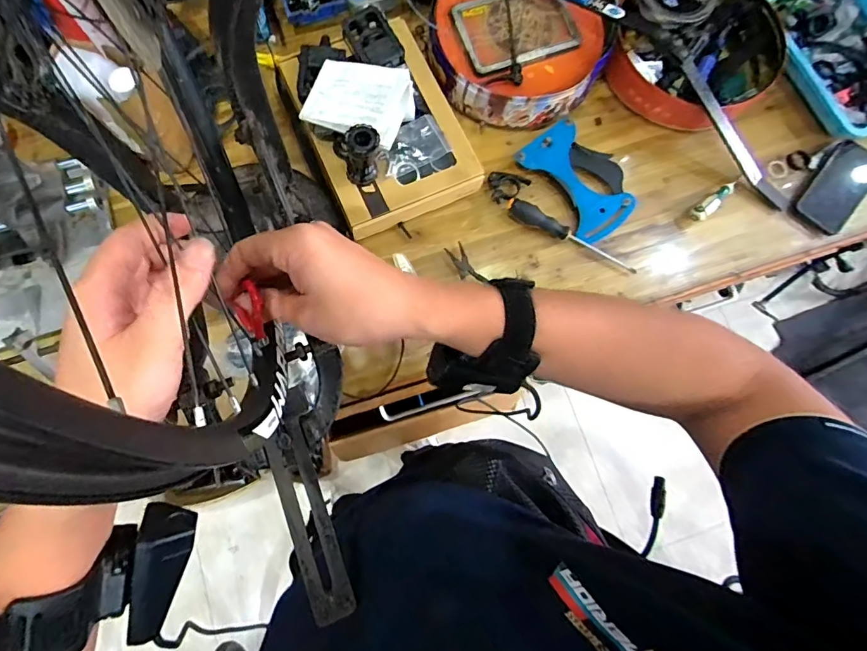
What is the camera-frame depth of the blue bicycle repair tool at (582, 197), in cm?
74.7
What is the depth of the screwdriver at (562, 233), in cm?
72.4
